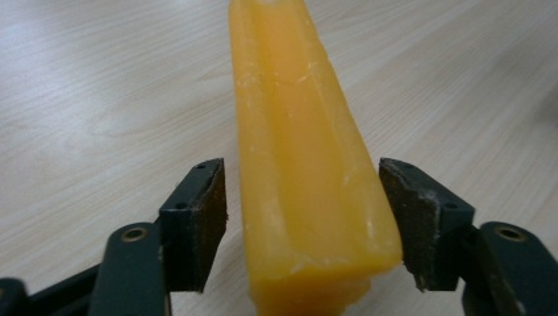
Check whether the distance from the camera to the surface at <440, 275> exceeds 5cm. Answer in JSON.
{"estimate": true}
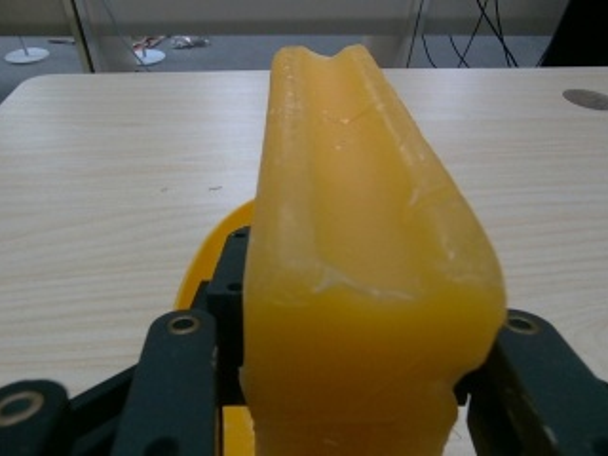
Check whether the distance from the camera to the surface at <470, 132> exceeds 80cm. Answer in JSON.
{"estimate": false}
